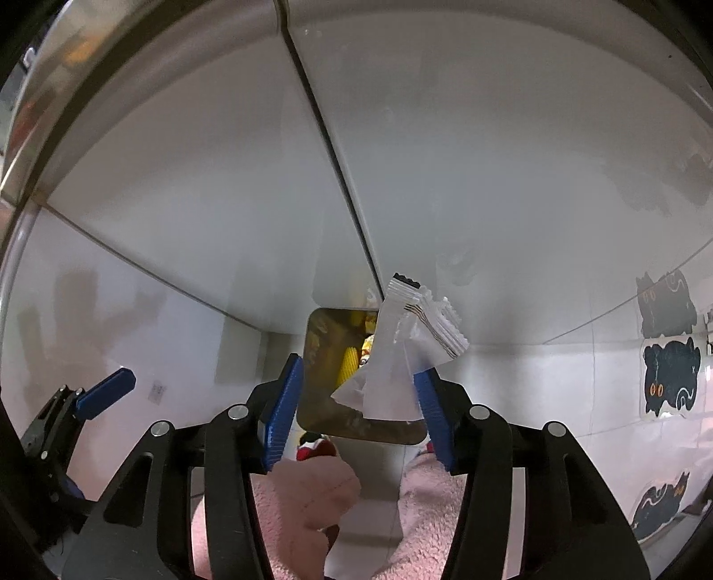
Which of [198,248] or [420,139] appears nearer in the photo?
[420,139]

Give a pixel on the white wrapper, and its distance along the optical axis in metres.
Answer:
(401, 357), 0.098 metres

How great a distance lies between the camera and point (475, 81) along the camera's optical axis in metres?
0.078

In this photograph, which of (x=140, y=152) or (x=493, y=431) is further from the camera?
(x=140, y=152)

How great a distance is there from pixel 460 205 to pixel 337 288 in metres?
0.203

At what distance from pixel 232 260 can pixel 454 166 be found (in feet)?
0.802

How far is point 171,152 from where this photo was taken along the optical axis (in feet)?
0.412

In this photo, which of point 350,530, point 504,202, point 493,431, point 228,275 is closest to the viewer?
point 493,431

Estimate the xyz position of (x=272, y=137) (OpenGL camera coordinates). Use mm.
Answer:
(-43, 81, -121)

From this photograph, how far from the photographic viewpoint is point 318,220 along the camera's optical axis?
0.196m

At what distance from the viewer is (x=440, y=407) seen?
0.077m

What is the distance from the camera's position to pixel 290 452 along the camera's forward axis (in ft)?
2.251

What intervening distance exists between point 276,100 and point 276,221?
111mm

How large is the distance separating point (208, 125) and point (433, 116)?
11.3 centimetres

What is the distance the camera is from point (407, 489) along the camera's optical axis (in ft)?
1.484

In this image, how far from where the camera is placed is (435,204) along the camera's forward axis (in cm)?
16.1

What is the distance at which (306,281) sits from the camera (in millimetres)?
322

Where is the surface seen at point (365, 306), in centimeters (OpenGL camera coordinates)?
(1.4, -1.7, -39.2)
